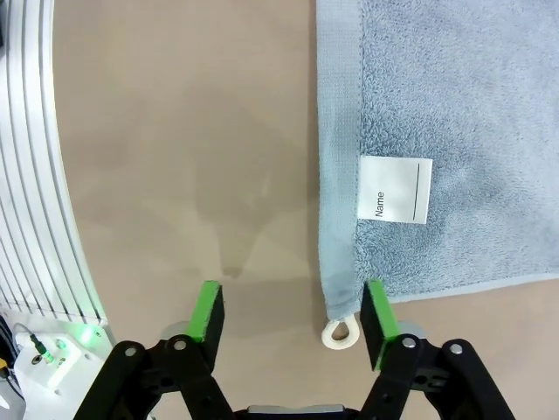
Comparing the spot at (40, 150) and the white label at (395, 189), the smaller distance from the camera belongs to the white label at (395, 189).
